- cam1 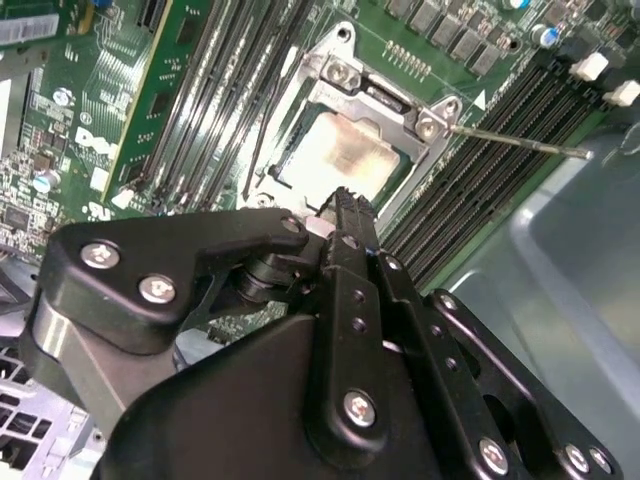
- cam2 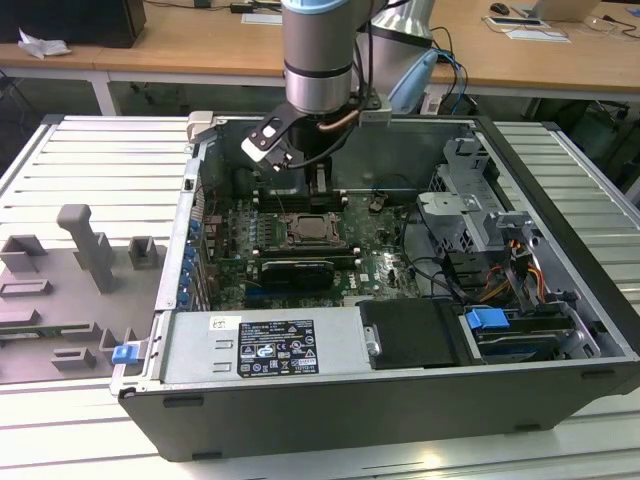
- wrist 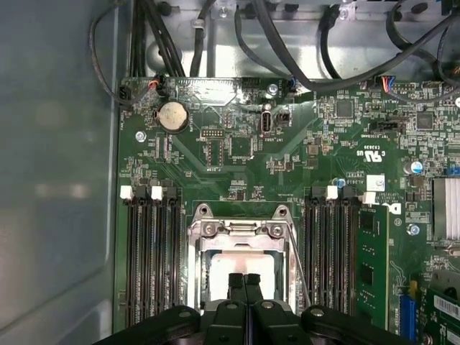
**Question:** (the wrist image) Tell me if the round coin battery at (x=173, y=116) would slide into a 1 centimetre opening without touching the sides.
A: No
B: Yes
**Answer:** A: No

